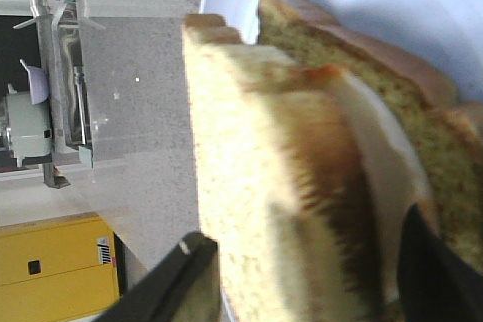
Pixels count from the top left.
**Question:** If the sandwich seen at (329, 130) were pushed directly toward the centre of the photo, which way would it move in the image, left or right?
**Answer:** left

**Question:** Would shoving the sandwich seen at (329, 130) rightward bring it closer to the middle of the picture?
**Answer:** no

